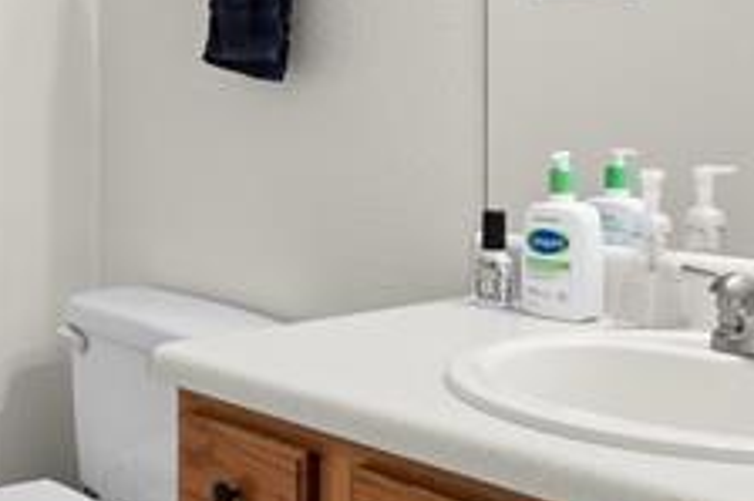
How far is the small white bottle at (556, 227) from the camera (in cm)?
155.1
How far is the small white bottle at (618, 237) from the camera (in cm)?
156.7
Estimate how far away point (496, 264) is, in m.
1.661
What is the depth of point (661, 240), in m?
1.538
